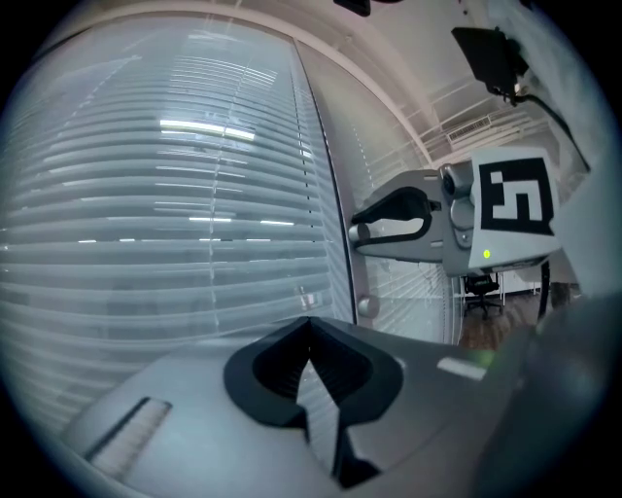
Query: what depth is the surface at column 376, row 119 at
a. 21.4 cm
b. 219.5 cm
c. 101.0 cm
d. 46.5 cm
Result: d
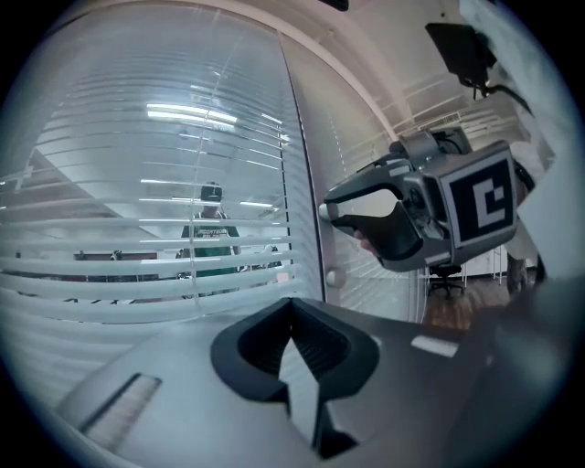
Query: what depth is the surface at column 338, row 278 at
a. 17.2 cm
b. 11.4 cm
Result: a
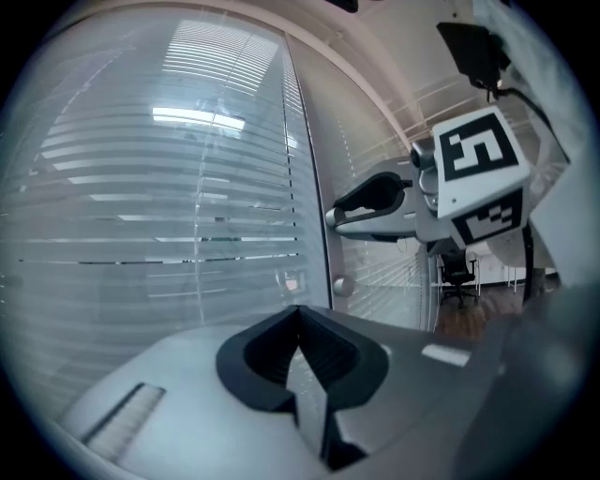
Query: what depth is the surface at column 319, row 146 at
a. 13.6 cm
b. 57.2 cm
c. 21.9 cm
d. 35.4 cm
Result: c
